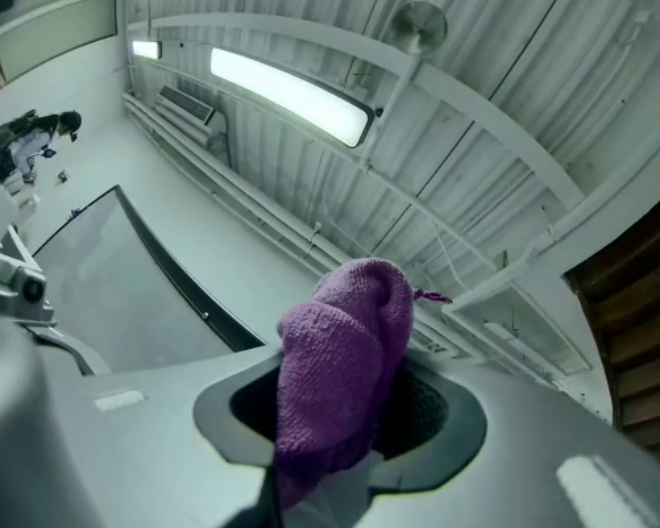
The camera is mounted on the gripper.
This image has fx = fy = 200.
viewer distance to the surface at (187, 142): 63.5 in.
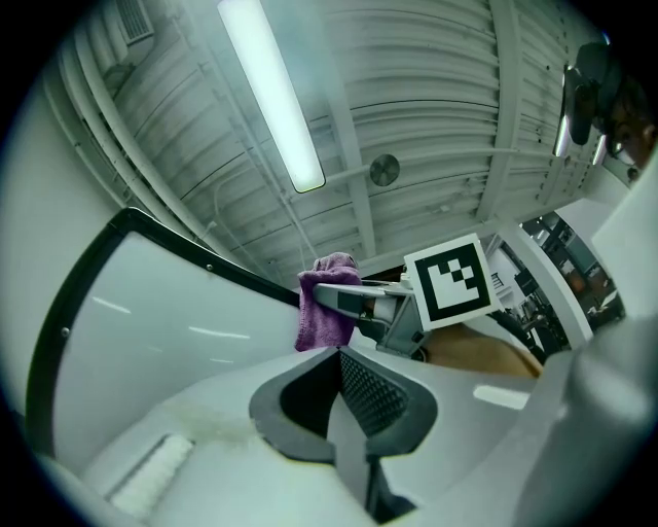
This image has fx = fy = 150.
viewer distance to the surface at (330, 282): 7.6 in.
